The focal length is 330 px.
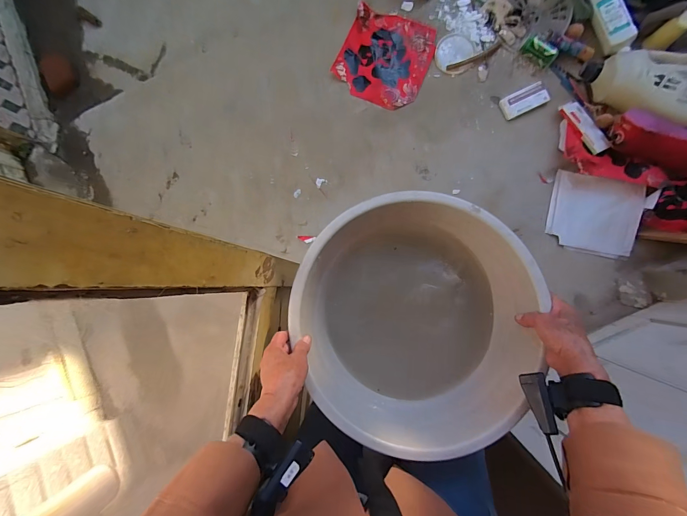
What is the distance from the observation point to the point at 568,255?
108.2cm

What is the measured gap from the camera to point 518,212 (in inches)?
44.15

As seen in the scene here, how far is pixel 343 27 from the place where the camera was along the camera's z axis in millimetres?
1202

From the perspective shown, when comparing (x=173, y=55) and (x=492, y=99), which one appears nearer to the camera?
(x=492, y=99)

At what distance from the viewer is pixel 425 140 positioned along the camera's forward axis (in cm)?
117.2

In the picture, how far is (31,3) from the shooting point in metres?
1.366

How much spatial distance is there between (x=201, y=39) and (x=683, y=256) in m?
1.817

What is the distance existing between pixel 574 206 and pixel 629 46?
1.799 ft

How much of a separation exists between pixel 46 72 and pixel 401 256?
1.696 metres

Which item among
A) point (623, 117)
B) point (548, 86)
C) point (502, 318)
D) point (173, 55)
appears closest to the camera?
point (502, 318)

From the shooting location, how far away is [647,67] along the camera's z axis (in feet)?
3.298

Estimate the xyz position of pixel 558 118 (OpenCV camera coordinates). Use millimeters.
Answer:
(734, -477, 1126)

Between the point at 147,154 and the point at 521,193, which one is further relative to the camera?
the point at 147,154

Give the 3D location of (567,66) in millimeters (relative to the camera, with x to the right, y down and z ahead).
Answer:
(774, -662, 1141)

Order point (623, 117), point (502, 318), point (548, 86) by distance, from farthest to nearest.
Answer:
point (548, 86) → point (623, 117) → point (502, 318)

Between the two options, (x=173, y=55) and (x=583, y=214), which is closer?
(x=583, y=214)

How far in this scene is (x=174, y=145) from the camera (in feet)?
4.106

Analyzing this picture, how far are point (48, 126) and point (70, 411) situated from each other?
107.7cm

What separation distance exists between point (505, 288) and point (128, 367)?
131.1 centimetres

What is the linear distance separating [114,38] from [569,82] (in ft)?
5.781

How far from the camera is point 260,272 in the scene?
48.8 cm

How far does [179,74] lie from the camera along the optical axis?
4.226 feet

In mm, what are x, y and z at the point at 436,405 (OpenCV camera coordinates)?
(143, 227, 507)
